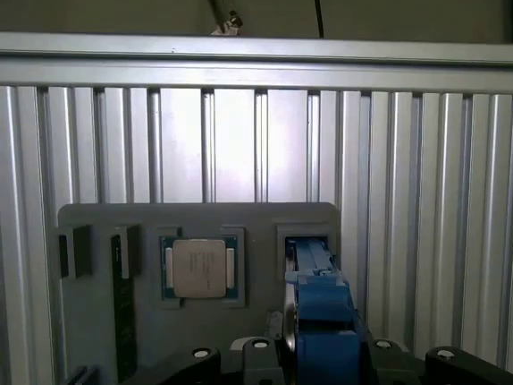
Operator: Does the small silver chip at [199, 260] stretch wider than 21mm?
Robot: Yep.
